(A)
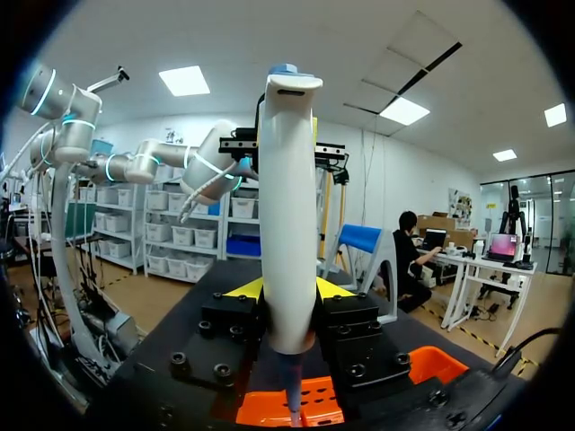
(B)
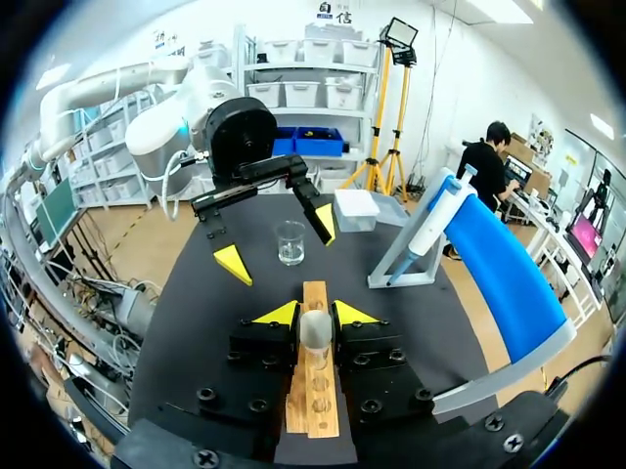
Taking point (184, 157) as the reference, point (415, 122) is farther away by 1.81 metres.
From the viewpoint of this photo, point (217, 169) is 0.19 metres away.
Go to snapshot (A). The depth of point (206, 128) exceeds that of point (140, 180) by 2.05 metres.
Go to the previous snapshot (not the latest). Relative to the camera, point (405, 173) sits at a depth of 3.07 metres.
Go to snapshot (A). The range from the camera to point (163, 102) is 2.15 metres.
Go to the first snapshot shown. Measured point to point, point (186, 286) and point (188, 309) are 2.07 metres apart.
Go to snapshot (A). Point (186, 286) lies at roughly 2.05 metres from the camera.
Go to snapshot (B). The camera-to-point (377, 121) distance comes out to 1.52 metres.
